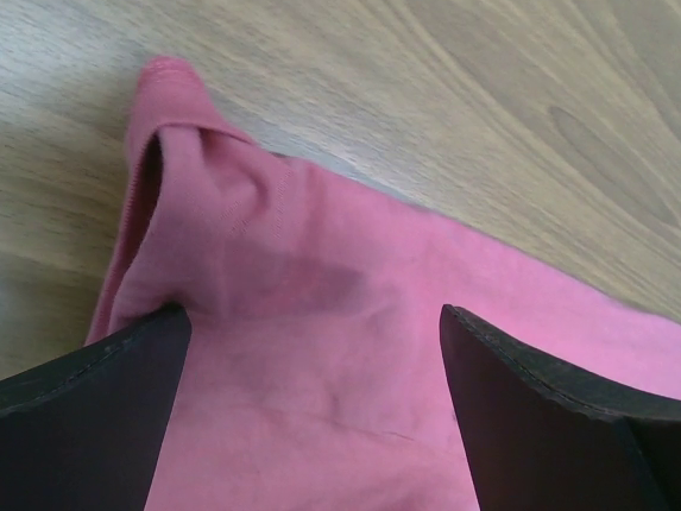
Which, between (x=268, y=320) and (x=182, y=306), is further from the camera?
(x=268, y=320)

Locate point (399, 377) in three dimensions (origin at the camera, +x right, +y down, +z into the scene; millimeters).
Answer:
(26, 54, 205)

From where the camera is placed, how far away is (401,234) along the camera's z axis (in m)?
0.19

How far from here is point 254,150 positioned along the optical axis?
146mm

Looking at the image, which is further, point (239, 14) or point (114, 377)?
point (239, 14)

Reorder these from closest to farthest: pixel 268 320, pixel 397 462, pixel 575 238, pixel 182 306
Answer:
pixel 182 306 → pixel 268 320 → pixel 397 462 → pixel 575 238

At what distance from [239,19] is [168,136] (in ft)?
0.16

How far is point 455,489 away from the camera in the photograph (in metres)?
0.24

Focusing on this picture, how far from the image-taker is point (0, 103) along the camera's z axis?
12.1cm

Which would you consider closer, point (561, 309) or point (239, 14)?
point (239, 14)

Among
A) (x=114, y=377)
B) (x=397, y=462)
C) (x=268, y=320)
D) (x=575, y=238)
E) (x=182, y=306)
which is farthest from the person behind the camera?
(x=575, y=238)

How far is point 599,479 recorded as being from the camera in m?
0.06

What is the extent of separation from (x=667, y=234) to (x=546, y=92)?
0.15m

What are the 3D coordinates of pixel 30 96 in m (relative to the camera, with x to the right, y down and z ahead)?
(-0.084, -0.043, 0.124)

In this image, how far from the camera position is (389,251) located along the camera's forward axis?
18.5 centimetres

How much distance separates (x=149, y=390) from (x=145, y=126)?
2.78 inches

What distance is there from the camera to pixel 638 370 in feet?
1.05

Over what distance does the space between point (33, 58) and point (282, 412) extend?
0.14m

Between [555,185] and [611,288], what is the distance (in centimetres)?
9.2

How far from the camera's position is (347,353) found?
0.19 meters

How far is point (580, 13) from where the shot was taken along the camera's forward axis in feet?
0.71

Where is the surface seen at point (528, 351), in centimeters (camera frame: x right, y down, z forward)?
(4.1, 2.1, 10.2)

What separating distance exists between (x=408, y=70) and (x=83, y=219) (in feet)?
0.41
